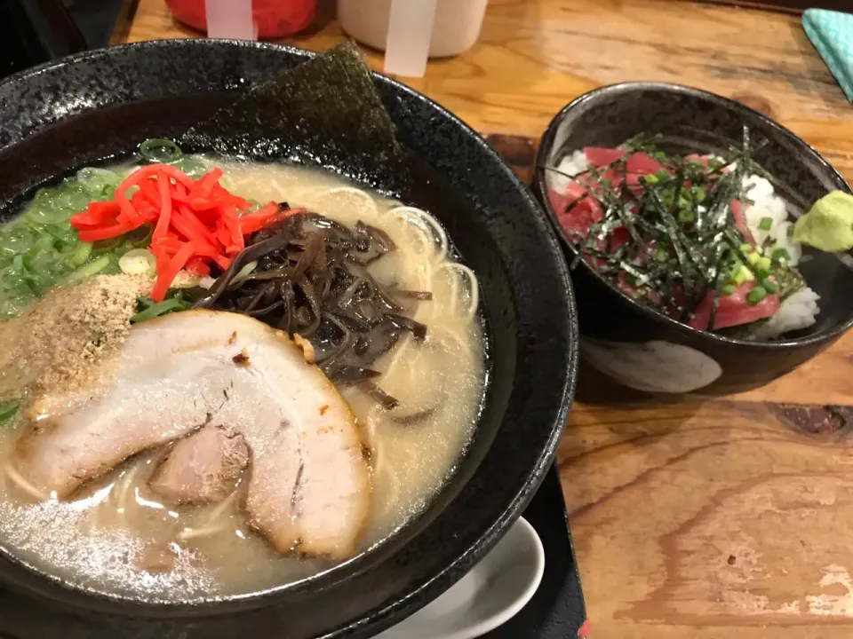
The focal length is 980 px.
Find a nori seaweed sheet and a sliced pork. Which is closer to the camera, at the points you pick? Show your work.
Nori seaweed sheet: at (313, 122), depth ~ 38.9 cm
Sliced pork: at (217, 396), depth ~ 31.8 cm
Depths: 31.8 < 38.9
Closer: sliced pork
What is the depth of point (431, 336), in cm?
35.9
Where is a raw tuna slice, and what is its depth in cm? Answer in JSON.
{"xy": [734, 309], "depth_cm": 35.8}
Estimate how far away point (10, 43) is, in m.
0.449
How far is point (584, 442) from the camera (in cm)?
36.3
